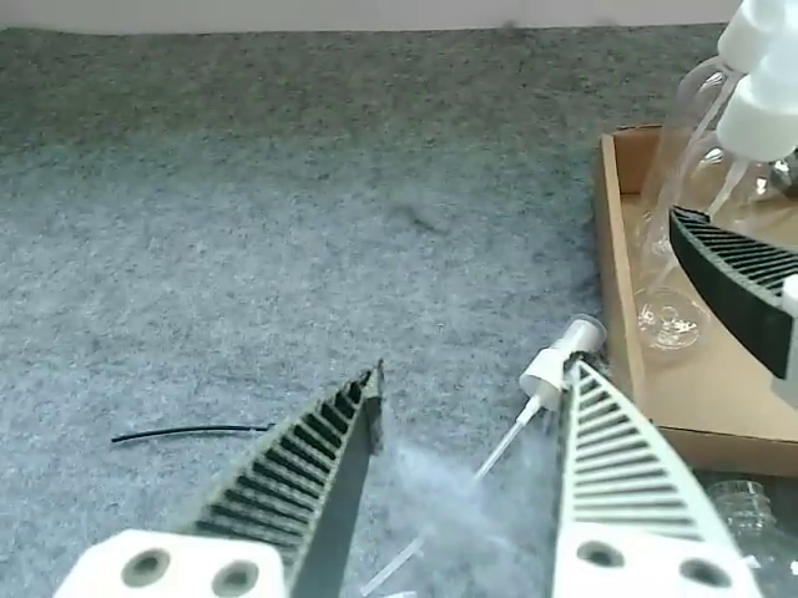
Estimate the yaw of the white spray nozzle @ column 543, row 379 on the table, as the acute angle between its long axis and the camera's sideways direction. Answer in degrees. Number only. 51
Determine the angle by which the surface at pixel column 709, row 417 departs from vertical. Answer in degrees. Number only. 89
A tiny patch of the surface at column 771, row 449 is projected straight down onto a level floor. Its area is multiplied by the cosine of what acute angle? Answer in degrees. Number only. 88
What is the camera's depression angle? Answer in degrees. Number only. 56
